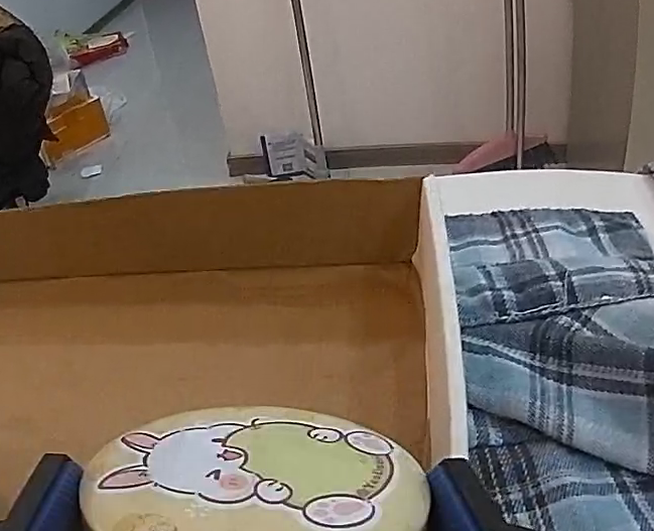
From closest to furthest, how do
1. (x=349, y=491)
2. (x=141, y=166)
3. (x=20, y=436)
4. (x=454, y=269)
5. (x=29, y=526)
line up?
(x=29, y=526) < (x=349, y=491) < (x=20, y=436) < (x=454, y=269) < (x=141, y=166)

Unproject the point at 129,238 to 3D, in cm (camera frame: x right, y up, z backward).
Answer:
(-7.6, 1.1, -23.2)

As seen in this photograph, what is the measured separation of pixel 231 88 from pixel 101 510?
161.8 cm

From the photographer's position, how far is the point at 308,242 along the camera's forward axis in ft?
0.74

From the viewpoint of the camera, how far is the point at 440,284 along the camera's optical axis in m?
0.18

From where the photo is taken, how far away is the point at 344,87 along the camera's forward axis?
5.160ft

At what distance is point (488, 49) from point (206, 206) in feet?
4.64

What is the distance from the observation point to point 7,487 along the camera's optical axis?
0.18m

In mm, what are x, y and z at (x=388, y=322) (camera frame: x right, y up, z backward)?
(22, -20, -220)

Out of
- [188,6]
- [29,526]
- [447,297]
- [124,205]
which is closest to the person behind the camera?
[29,526]

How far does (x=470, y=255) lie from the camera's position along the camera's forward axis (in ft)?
0.84

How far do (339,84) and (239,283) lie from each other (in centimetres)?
141.0

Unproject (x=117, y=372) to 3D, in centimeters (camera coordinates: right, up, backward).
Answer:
(-7.6, -3.9, -21.6)

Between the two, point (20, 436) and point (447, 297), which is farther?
point (20, 436)

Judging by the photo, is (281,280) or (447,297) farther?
(281,280)

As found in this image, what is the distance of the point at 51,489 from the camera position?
9.2cm

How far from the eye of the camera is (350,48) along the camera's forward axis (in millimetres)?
1499

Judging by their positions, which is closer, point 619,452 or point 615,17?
point 619,452

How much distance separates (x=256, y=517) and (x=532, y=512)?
0.365ft

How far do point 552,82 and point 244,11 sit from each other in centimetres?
80.1

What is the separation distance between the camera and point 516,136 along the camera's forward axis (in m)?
1.38

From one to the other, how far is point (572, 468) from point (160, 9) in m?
3.80

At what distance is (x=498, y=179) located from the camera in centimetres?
31.6
